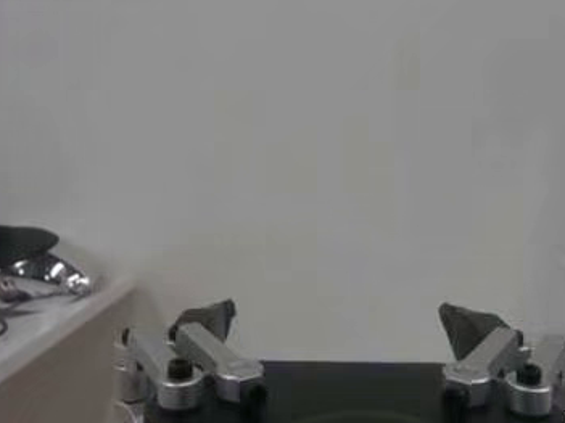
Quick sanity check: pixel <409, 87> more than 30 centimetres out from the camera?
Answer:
Yes
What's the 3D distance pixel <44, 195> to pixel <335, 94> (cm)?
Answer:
About 43.4 centimetres
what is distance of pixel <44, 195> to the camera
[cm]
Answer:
About 76.9 centimetres
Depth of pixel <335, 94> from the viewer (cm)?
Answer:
About 66.9 centimetres
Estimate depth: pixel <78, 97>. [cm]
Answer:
About 73.2 centimetres
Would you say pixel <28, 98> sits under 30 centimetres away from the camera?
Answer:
No
